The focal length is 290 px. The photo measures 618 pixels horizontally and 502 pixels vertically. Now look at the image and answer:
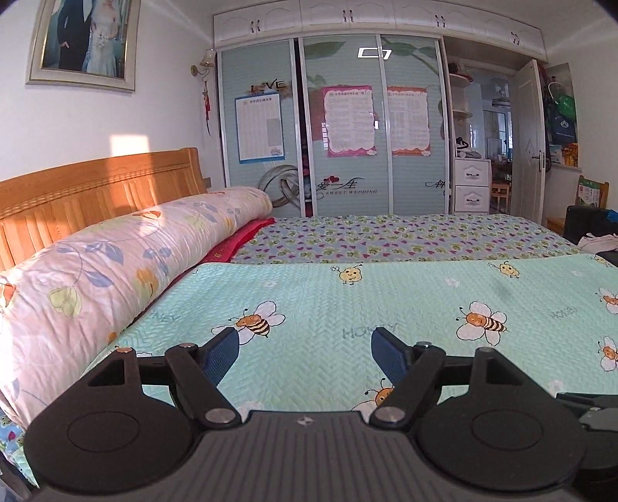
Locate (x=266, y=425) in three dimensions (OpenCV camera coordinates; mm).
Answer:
(-8, 36, 57)

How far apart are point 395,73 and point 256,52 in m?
1.247

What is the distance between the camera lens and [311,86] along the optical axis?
212.8 centimetres

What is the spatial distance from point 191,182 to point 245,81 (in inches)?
49.66

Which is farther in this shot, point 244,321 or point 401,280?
point 401,280

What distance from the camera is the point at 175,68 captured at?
5.121 feet

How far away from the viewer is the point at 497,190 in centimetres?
262.7

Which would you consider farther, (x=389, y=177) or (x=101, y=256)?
(x=389, y=177)

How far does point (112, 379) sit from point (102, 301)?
1.912ft

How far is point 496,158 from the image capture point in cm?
245.8

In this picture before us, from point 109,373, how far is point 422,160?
2615 mm

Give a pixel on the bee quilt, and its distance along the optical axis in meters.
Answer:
(348,301), 0.742 meters

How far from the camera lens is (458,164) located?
7.149 ft

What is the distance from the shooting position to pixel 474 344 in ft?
1.699

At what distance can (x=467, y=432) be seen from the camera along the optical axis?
0.048 metres

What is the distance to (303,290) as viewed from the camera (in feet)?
2.694

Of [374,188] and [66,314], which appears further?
[374,188]

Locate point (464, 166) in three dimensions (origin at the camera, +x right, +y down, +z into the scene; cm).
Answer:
(143.3, -86.1, 217.5)
